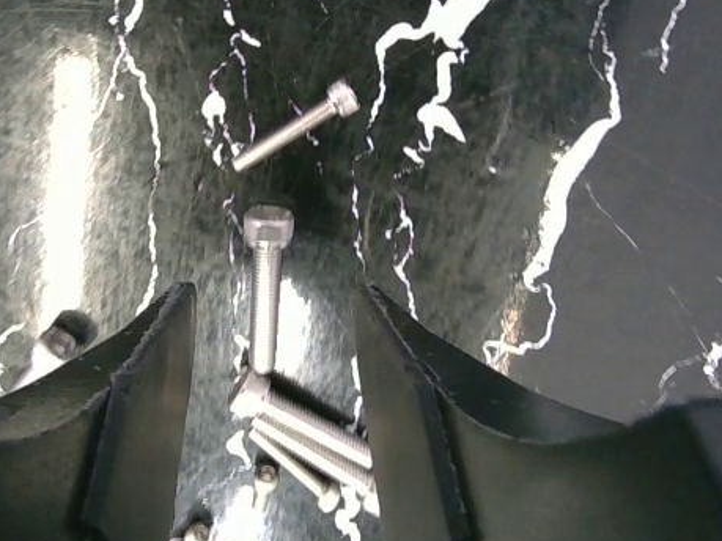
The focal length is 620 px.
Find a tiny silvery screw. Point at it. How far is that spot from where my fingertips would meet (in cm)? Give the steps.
Where the fingertips would meet: at (272, 296), depth ≈ 14.9 cm
Tiny silvery screw: at (342, 103), depth ≈ 15.3 cm
Ahead = object depth - fingertip depth = 15.3 - 14.9 = 0.4 cm
Right of the fingertips ≈ 1.7 cm
Down from the fingertips ≈ -4.7 cm
Straight-line distance = √(ahead² + right² + down²) = √(0.4² + 1.7² + (-4.7)²) = 5.0 cm
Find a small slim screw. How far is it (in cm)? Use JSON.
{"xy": [254, 398], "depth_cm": 17.5}
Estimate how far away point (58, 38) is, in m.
0.154
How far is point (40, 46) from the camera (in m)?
0.155
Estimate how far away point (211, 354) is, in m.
0.181
